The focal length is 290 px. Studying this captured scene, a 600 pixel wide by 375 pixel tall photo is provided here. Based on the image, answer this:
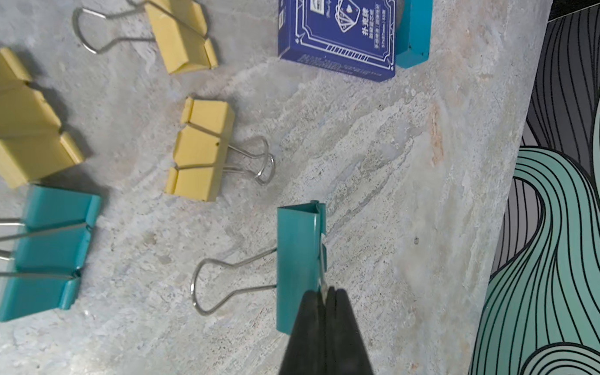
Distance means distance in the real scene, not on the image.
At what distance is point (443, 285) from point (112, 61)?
0.326 m

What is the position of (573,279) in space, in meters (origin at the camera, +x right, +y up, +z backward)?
(0.304, -0.096, -0.303)

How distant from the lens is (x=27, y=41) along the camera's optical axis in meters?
0.142

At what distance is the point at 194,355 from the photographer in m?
0.176

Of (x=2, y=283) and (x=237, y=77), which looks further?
(x=237, y=77)

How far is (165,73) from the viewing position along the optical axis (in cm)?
16.9

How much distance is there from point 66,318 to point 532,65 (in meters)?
0.586

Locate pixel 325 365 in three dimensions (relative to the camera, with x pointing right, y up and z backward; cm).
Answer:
(0.6, -3.6, -6.4)

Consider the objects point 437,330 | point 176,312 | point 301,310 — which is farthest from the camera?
point 437,330

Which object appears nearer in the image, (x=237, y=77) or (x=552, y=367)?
(x=237, y=77)

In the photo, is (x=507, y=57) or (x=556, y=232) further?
(x=507, y=57)

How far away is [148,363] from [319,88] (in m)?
0.194

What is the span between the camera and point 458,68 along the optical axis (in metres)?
0.318

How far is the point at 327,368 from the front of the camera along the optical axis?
0.063m

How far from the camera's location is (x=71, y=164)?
14.4 cm

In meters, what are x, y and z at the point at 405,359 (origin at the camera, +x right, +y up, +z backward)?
(0.098, -0.148, -0.265)

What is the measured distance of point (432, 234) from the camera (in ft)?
0.949

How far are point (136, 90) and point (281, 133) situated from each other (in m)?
0.086

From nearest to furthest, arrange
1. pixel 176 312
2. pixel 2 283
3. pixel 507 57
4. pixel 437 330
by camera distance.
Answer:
pixel 2 283
pixel 176 312
pixel 437 330
pixel 507 57

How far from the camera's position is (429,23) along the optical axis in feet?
0.810

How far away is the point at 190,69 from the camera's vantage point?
171 mm

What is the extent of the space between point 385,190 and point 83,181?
0.689ft

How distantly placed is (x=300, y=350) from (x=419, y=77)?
0.915ft
